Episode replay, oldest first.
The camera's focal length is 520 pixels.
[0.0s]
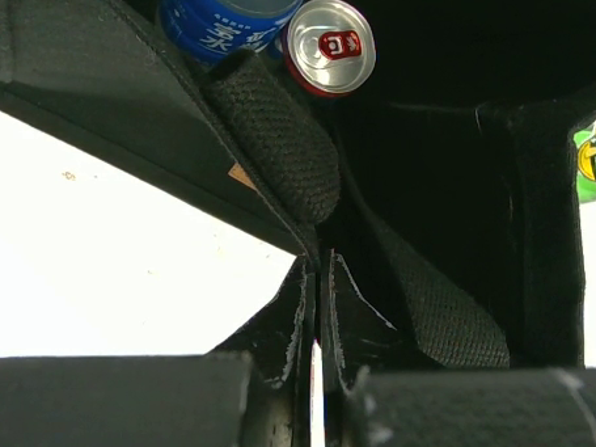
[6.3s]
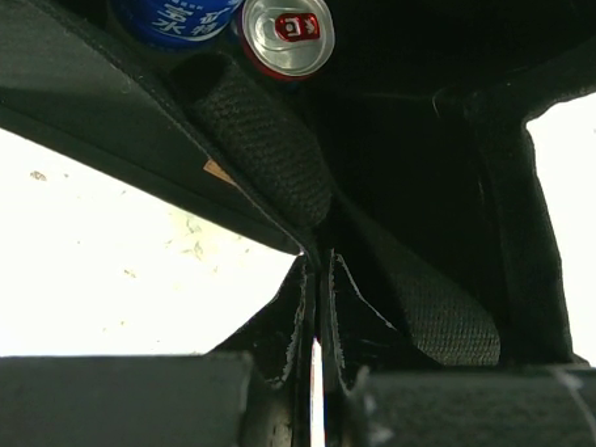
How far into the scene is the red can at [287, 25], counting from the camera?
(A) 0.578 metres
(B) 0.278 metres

(B)

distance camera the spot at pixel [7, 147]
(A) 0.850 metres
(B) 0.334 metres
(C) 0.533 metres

(B)

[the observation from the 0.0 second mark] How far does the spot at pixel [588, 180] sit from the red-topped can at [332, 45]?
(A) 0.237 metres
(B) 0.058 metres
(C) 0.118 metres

(A)

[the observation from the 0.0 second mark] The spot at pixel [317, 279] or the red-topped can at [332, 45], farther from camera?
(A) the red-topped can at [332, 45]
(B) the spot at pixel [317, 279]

(A)

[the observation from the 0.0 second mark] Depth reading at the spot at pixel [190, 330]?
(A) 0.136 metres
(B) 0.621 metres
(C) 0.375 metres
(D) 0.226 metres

(C)

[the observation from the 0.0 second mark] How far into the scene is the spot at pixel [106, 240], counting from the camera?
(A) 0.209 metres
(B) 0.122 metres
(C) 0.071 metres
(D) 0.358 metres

(D)

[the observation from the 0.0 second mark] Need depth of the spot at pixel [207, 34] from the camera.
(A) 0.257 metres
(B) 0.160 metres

(A)

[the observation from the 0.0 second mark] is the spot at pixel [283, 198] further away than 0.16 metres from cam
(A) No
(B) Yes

(A)

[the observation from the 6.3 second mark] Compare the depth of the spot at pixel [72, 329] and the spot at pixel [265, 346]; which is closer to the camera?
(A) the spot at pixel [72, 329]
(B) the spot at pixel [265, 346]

(B)

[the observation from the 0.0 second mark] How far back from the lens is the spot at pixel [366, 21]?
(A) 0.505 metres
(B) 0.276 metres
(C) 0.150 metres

(B)

